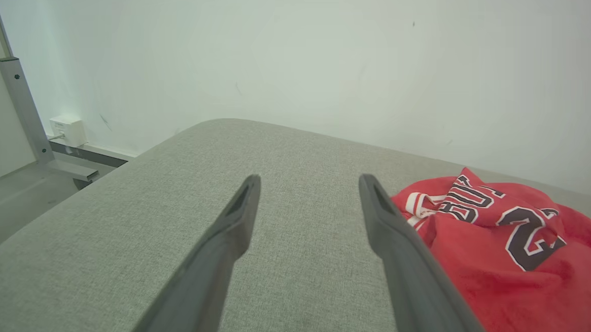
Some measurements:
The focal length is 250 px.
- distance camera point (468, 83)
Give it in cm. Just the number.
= 56.4
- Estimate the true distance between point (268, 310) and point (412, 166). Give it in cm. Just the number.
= 34.1
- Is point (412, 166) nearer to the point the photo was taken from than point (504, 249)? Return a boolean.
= False
